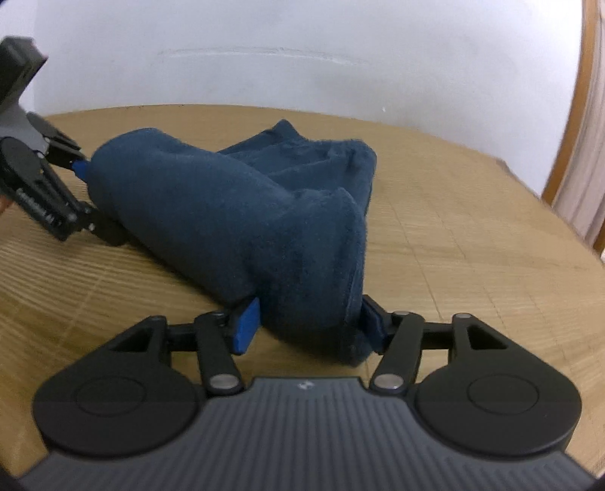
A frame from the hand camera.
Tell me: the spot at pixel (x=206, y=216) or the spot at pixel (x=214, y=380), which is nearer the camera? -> The nearer one is the spot at pixel (x=214, y=380).
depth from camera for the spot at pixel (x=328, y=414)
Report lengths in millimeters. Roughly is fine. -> 52 millimetres, roughly.
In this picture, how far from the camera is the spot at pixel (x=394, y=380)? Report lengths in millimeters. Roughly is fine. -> I'd estimate 63 millimetres.
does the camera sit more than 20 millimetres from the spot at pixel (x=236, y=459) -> Yes.
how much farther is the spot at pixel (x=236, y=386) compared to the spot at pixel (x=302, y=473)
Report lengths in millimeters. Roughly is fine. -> I'd say 23 millimetres.
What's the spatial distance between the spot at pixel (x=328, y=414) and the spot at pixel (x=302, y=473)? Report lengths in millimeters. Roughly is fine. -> Somewhere around 16 millimetres.
